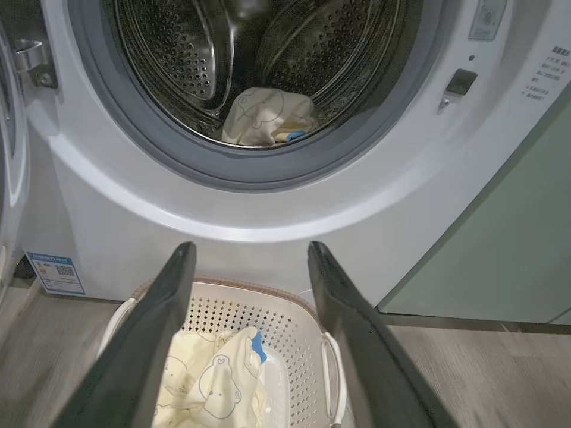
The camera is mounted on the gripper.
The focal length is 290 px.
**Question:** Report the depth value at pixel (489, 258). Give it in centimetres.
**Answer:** 46.4 cm.

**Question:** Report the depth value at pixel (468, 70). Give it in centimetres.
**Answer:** 27.8 cm.

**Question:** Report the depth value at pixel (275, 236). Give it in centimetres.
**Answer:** 39.9 cm.

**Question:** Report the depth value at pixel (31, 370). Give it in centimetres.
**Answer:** 40.9 cm.

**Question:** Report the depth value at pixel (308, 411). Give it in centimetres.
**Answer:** 40.0 cm.

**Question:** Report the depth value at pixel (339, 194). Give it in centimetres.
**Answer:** 37.0 cm.

